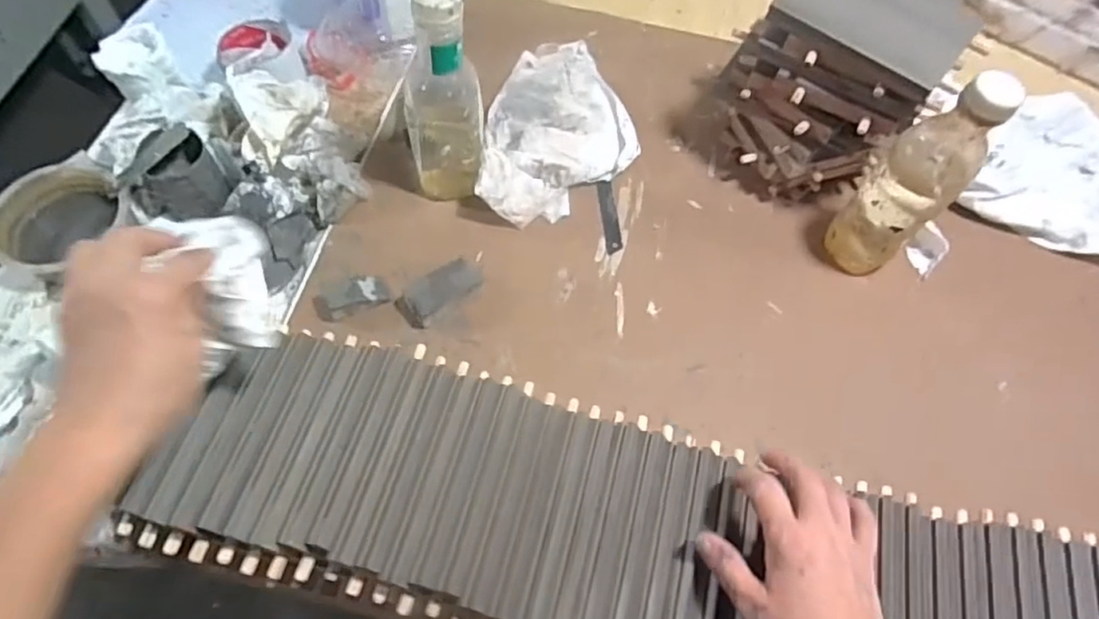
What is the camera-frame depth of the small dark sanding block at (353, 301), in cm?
59.1
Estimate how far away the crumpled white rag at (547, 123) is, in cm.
68.1
